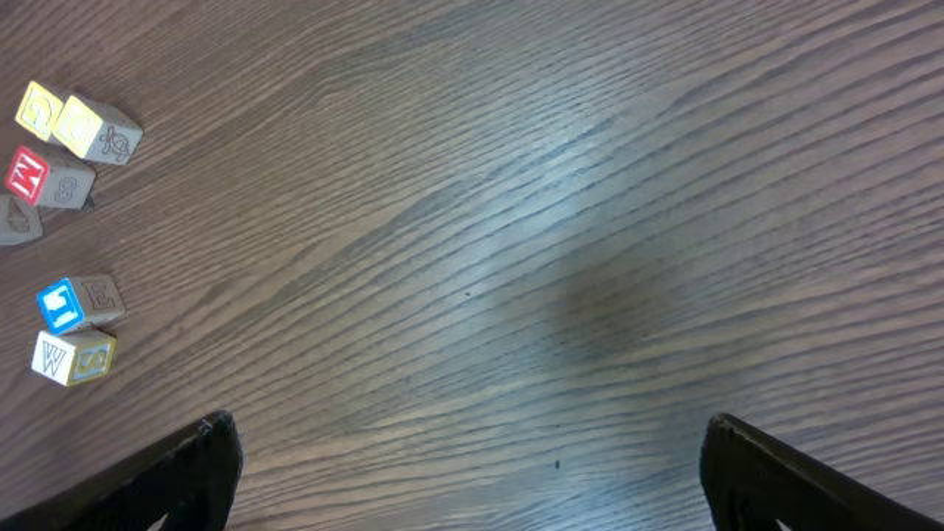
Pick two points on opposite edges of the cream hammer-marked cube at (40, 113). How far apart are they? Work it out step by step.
True size ≈ 3.3 cm
Edge pixels: (35, 134), (48, 84)
Apparent size = √((48 - 35)² + (134 - 84)²) = 52 px
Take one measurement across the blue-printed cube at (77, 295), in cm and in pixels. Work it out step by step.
True size ≈ 3.4 cm
Edge pixels: (72, 277), (87, 328)
Apparent size = √((87 - 72)² + (328 - 277)²) = 53 px
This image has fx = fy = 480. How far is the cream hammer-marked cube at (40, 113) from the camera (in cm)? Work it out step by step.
Depth = focal length × true size / apparent size = 480 × 3.3 / 52 = 30.5 cm
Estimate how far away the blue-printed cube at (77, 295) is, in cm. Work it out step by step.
Depth = focal length × true size / apparent size = 480 × 3.4 / 53 = 30.8 cm
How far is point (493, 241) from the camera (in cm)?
27.6
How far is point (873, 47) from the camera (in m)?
0.230
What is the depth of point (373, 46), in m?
0.285
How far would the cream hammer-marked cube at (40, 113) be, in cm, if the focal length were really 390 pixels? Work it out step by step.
Depth = focal length × true size / apparent size = 390 × 3.3 / 52 = 24.8 cm
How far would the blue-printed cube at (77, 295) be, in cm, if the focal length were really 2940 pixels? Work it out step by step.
Depth = focal length × true size / apparent size = 2940 × 3.4 / 53 = 188.6 cm
